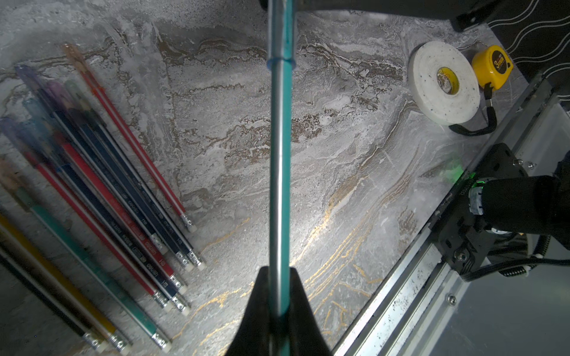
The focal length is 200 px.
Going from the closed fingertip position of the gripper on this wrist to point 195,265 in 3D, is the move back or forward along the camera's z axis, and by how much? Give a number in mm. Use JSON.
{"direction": "forward", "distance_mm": 86}

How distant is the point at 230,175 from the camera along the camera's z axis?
0.20m

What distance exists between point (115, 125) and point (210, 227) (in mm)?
125

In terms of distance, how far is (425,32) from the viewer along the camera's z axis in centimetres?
30.8

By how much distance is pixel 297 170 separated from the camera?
0.728ft

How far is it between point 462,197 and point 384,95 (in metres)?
0.17

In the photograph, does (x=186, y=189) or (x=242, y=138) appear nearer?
(x=186, y=189)

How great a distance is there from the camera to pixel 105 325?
160 mm

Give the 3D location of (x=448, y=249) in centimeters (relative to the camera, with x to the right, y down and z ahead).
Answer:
(20.7, 9.3, 24.5)

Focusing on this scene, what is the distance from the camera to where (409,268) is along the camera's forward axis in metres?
0.24

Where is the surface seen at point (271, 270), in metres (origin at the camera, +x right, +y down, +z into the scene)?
(-0.004, 0.037, 0.078)

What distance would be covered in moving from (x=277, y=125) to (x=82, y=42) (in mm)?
240

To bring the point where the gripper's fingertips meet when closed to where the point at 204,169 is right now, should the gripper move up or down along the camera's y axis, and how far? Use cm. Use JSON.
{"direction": "up", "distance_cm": 5.0}

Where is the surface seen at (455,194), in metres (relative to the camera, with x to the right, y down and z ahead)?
(0.240, 0.033, 0.273)

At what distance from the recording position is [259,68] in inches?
9.00

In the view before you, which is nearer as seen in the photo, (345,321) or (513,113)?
(345,321)

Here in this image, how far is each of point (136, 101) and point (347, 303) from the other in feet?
0.95

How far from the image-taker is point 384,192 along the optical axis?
0.808ft

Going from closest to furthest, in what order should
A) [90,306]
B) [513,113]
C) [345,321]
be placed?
[90,306], [345,321], [513,113]

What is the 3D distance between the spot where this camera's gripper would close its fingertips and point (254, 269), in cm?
11.2

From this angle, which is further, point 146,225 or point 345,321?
point 345,321

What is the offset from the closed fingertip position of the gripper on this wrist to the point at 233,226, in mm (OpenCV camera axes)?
(-47, 3, 102)

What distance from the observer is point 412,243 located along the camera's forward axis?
246 millimetres

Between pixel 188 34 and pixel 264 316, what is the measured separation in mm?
253

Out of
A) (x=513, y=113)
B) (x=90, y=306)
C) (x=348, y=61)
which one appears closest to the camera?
(x=90, y=306)

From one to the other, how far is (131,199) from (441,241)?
342 mm

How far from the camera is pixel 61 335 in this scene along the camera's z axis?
154 mm
